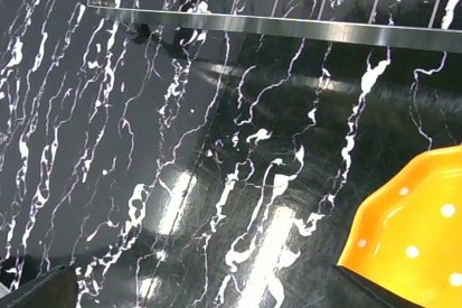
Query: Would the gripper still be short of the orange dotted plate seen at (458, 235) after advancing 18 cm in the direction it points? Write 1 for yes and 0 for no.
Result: 0
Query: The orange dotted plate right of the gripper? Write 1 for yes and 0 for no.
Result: 1
